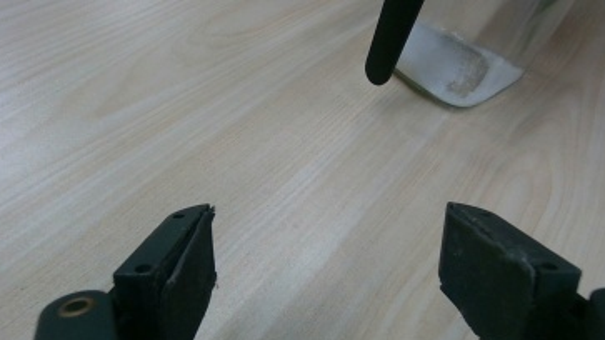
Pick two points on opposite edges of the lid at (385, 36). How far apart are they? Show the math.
True span ≈ 1.4 cm
Endpoints: (375, 32), (404, 44)
Span in the image = √((404 - 375)² + (44 - 32)²) = 31 px
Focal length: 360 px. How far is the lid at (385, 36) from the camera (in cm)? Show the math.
Distance = focal length × true span / span in the image = 360 × 1.4 / 31 = 16.3 cm
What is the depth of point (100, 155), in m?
0.17
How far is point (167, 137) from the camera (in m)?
0.17
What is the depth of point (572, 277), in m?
0.06
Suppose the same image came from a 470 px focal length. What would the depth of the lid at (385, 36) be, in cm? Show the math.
Distance = focal length × true span / span in the image = 470 × 1.4 / 31 = 21.2 cm
